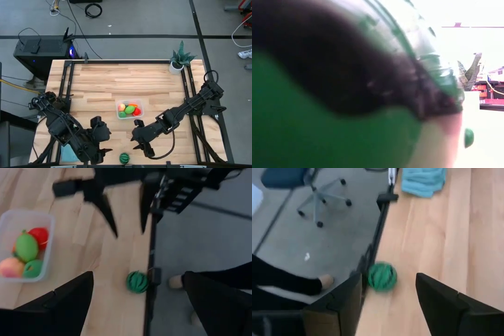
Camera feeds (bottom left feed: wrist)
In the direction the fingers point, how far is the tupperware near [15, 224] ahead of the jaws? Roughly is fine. I'd say 30 centimetres.
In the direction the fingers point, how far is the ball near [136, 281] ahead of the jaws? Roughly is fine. I'd say 26 centimetres.
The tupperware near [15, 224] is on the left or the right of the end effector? Left, as far as I can tell.
